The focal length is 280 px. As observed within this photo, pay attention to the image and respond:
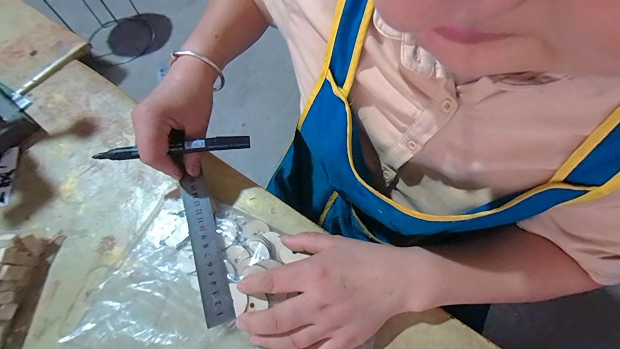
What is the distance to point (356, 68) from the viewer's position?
0.745 ft

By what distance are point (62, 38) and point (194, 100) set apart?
363mm

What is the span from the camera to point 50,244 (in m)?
0.324

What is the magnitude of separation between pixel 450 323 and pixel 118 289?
0.357 m

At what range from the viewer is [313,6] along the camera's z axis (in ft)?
0.803

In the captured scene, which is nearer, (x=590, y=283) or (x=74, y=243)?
(x=590, y=283)

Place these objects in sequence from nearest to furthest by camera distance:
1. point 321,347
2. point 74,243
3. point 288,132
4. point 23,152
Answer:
point 321,347
point 74,243
point 23,152
point 288,132

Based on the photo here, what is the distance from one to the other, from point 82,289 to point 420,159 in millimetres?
381

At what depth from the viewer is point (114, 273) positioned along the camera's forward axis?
30.9 centimetres

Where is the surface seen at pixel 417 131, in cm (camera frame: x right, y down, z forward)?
(8.5, -3.4, 22.0)

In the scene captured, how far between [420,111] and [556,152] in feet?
0.310

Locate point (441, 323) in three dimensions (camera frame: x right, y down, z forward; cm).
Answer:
(13.6, 15.4, 28.6)

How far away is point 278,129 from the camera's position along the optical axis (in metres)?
1.270

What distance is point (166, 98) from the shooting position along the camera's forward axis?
0.285 m

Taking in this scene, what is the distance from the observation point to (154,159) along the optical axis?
28.0 cm

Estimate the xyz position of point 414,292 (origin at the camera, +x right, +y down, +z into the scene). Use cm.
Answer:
(9.6, 10.8, 25.3)

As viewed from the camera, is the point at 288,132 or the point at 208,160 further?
the point at 288,132

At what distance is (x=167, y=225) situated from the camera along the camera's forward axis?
0.328 m

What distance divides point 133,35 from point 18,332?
1.706 m

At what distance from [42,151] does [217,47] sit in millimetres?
285

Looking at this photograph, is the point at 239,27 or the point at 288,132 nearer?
the point at 239,27

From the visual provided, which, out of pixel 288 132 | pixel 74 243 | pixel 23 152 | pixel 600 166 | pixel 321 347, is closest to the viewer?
pixel 600 166

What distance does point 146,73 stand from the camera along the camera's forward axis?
4.743 ft
